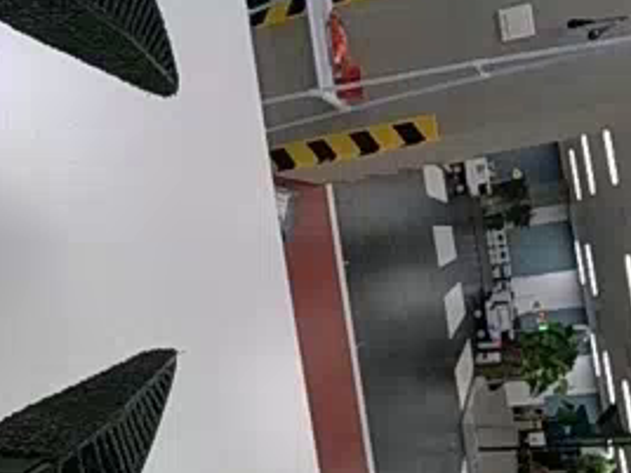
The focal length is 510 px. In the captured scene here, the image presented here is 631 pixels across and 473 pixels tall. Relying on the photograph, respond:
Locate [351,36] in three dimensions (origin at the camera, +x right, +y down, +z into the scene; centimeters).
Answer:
(15.4, -82.6, 207.4)

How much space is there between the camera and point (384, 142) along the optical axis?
6.756 feet

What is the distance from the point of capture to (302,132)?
2153 millimetres

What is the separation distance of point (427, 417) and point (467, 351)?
333.1 centimetres

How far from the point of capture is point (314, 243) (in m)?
2.786

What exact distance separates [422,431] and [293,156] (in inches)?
124.28

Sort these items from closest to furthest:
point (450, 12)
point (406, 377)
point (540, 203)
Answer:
point (450, 12) → point (406, 377) → point (540, 203)

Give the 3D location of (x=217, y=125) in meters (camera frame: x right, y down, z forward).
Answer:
(-0.082, -0.095, 0.449)

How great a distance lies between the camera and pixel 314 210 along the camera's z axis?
9.346ft

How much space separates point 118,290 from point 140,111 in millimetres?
124

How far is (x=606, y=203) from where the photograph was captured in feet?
23.710

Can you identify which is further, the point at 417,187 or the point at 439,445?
the point at 417,187

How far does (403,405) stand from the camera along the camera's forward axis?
12.870 ft

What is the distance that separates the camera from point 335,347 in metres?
2.850

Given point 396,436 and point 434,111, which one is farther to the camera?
point 396,436

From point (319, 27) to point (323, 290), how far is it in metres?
1.454

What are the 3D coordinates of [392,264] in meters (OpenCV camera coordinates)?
(0.656, 0.238, 4.279)

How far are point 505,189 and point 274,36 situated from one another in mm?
7138

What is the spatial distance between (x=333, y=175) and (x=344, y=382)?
1171 millimetres

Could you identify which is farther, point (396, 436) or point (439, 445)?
point (439, 445)

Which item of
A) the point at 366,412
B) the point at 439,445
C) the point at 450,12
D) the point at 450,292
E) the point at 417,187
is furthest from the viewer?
the point at 450,292

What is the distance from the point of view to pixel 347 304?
3.115 m

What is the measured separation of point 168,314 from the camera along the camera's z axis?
1.189ft
